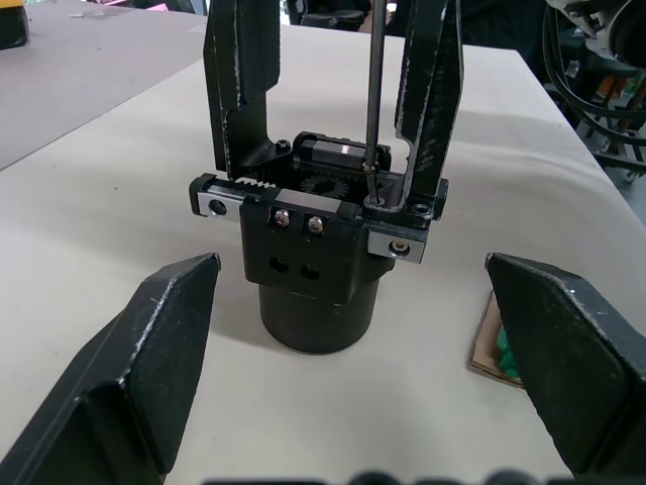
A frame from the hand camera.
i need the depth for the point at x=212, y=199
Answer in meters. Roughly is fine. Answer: About 0.13 m.
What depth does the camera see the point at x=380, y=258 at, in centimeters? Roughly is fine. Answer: About 12 cm.
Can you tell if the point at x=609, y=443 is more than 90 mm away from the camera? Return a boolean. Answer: False
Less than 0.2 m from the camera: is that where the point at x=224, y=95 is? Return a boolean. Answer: True
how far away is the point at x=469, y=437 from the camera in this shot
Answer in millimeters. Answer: About 130 mm.
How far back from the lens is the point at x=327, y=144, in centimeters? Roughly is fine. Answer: About 14 cm.
